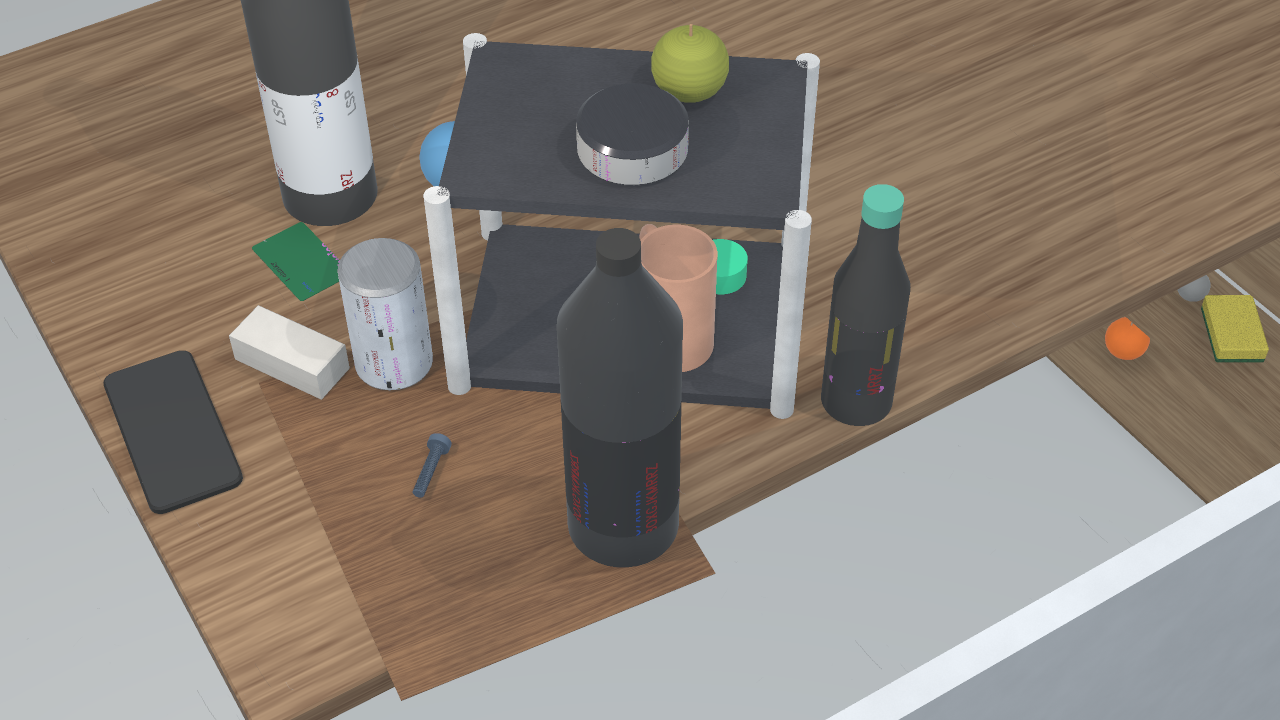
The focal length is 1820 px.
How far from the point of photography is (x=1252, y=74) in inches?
70.57

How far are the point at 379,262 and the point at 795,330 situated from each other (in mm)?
337

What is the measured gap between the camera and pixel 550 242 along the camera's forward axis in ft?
5.327

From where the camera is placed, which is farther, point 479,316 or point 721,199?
point 479,316

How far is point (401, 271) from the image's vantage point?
1.449 m

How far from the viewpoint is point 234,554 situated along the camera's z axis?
4.652 ft

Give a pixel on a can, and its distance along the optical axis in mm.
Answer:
(632, 134), 1355 mm

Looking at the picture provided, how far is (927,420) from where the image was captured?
2.534 meters

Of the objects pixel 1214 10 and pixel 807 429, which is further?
pixel 1214 10

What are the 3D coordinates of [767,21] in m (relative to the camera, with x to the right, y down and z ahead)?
(0.130, -0.345, 1.850)

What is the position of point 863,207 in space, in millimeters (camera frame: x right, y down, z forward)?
(166, -113, 1349)

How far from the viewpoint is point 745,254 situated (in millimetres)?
1582

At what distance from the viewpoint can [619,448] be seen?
1.296m

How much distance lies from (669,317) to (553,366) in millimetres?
301

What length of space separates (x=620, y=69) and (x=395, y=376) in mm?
314

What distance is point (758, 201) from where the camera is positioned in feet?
4.453

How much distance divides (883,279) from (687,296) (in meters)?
0.164

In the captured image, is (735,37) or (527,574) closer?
(527,574)
